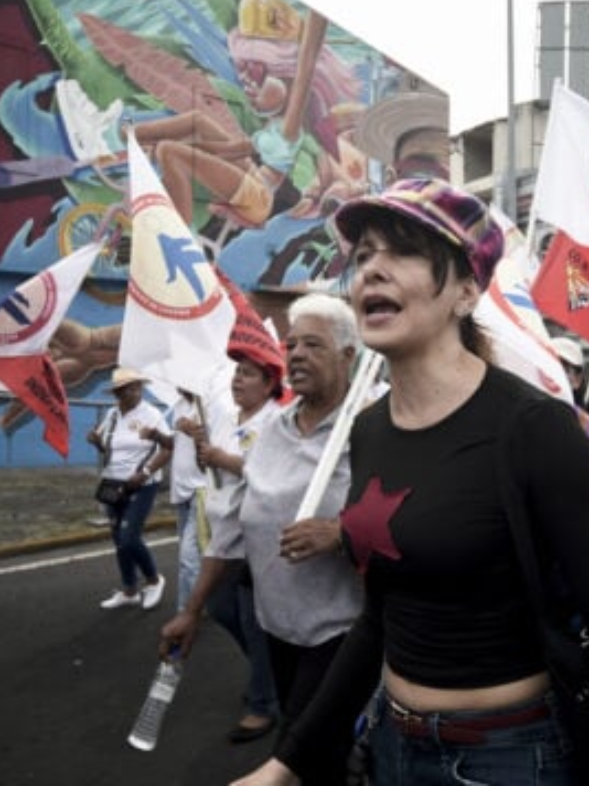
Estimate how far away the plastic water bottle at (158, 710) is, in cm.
292.0
